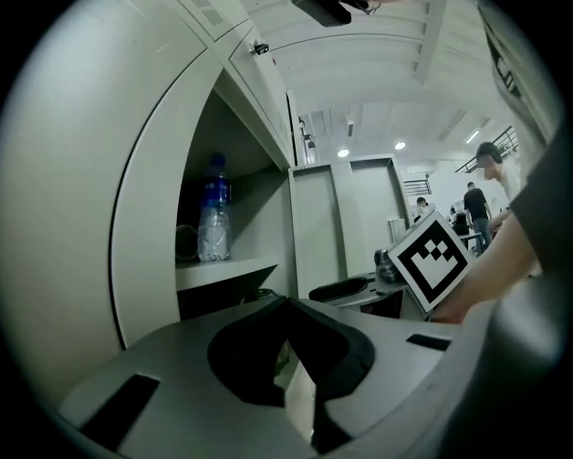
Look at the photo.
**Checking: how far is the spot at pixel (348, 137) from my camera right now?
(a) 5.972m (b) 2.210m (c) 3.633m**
c

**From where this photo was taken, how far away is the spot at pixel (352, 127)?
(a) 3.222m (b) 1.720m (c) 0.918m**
a

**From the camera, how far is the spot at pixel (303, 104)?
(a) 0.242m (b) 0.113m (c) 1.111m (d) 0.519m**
c

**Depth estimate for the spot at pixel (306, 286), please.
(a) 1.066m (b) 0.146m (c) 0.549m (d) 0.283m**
d

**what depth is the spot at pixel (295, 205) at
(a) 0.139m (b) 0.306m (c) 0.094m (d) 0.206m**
b

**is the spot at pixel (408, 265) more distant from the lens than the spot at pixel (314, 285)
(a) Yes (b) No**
b

